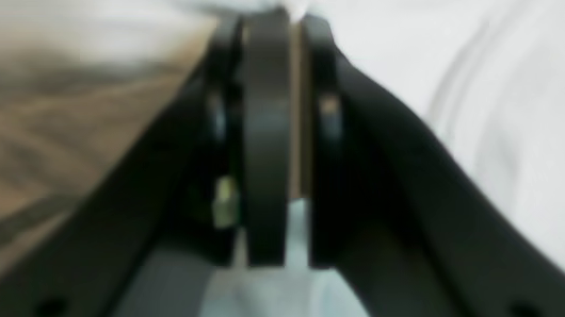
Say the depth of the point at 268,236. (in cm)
10 cm.

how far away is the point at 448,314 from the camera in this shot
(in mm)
63 mm.

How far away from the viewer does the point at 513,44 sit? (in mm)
204 mm.

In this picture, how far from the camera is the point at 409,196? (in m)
0.08 m.

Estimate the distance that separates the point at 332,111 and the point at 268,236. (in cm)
2 cm.

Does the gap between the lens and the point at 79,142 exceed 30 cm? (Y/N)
N.

